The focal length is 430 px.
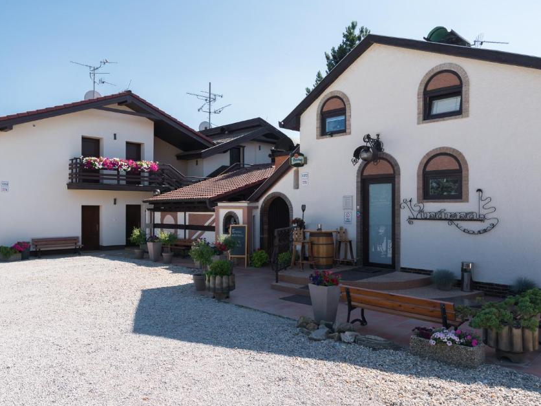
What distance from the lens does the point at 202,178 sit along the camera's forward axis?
20.8 meters

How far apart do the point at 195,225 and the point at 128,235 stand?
5.39m

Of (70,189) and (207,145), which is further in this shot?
(207,145)

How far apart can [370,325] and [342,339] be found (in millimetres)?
997

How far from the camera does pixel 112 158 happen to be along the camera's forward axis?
62.3ft

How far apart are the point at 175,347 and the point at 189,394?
159 centimetres

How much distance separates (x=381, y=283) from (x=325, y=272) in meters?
2.35

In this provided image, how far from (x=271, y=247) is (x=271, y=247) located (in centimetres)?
5

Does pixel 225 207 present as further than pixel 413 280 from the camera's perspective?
Yes

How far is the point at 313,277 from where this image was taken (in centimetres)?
712

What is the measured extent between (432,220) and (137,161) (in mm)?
13876

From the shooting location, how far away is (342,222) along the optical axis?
11668mm

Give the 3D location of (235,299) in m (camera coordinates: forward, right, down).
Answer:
(9.09, -0.74, 2.02)

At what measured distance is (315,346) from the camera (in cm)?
606

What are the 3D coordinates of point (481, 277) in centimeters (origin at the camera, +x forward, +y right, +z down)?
(914, 442, 155)

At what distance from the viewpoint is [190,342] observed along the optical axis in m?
6.21

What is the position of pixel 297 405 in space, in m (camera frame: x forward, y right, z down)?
(4.24, 0.27, 1.98)

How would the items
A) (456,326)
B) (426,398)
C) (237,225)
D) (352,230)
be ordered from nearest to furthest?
(426,398), (456,326), (352,230), (237,225)

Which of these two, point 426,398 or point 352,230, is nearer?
point 426,398

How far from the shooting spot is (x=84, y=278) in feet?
38.9

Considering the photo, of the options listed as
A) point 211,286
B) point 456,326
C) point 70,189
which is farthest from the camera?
point 70,189

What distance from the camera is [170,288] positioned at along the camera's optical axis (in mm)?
10303

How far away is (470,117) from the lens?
9296 millimetres
